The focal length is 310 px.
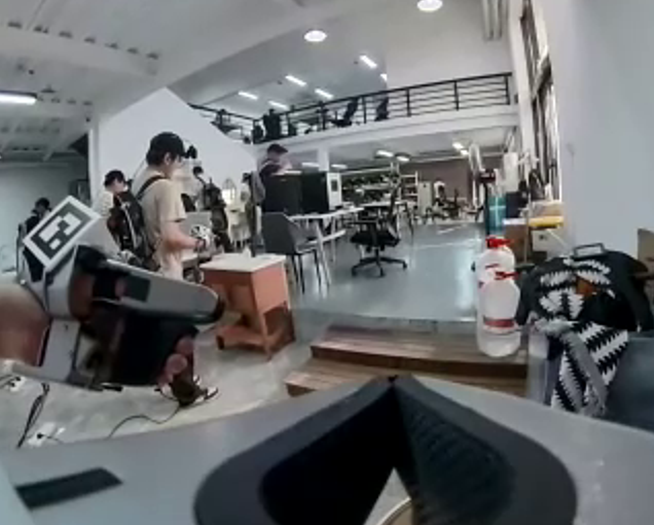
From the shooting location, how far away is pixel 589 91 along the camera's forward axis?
1.374 metres

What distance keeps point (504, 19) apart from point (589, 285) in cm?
679.2

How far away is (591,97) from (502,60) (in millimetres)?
4969

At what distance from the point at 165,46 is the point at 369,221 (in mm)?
2983

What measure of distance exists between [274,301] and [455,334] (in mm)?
1487

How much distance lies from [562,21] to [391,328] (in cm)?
290.4

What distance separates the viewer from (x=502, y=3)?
412.0cm

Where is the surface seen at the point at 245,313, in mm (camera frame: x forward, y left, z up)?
(2633, 681, -430)

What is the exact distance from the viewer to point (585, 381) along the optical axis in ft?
2.178

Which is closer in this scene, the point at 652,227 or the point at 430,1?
the point at 652,227

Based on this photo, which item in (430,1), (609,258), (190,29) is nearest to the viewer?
(609,258)

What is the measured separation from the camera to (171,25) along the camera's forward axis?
2.320 meters

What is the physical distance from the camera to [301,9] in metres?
1.986

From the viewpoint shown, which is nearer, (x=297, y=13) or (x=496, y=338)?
(x=496, y=338)

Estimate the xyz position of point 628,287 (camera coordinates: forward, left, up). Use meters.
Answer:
(0.688, -0.919, -0.107)

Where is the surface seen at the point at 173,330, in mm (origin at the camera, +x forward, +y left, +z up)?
(252, 126, -56)

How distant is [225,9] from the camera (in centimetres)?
219.3

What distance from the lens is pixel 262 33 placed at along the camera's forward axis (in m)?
2.260

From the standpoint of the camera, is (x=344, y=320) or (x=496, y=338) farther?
(x=344, y=320)

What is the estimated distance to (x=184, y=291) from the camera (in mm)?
247

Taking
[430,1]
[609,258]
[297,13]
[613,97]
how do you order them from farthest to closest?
1. [430,1]
2. [297,13]
3. [613,97]
4. [609,258]

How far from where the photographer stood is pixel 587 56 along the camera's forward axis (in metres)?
1.279

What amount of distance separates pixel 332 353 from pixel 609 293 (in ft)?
6.088
